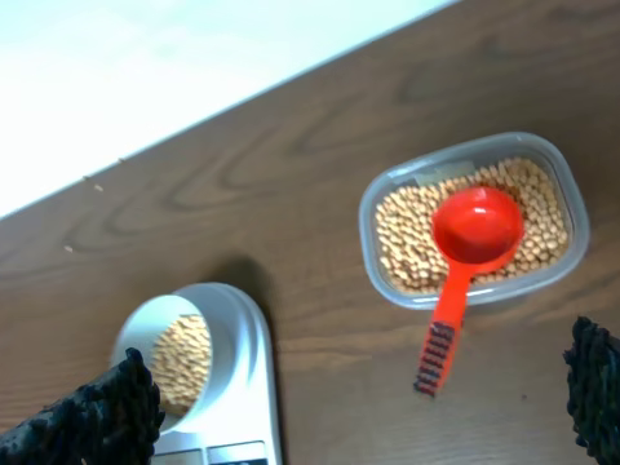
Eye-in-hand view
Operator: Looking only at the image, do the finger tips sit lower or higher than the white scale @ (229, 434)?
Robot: higher
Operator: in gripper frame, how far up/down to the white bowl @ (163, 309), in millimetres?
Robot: 168 millimetres down
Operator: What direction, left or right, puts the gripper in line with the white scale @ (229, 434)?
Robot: left
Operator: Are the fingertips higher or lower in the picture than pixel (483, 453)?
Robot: higher
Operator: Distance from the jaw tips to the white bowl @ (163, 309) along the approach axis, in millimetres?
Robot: 265 millimetres
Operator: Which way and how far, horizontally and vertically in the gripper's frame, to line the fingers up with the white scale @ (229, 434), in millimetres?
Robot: 112 millimetres left, 267 millimetres down
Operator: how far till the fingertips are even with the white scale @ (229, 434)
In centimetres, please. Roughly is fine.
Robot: 20 centimetres
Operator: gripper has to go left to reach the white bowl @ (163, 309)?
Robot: yes
